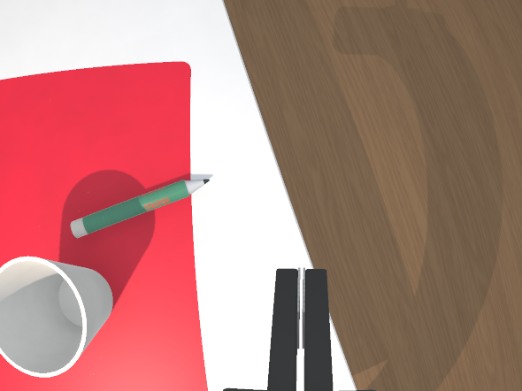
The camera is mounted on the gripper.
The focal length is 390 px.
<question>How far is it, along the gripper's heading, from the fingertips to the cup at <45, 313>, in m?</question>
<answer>Looks like 0.075 m.</answer>
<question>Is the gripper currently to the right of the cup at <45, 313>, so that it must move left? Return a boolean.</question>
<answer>True</answer>
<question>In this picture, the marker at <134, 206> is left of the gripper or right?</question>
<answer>Left for the marker at <134, 206>.</answer>
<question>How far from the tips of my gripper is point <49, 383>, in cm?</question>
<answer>roughly 32.9 cm</answer>
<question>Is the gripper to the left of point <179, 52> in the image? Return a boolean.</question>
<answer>False</answer>
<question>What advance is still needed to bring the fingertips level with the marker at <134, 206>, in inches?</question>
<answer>6.5 in from the fingertips.</answer>
